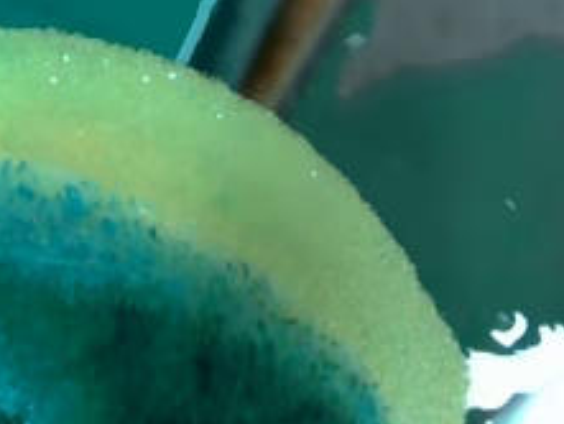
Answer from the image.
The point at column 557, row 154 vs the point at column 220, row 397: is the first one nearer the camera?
no
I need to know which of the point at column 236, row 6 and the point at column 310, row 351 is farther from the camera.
I'd go with the point at column 236, row 6.
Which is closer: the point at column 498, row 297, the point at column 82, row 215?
The point at column 82, row 215 sits closer.
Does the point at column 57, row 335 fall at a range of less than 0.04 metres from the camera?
no
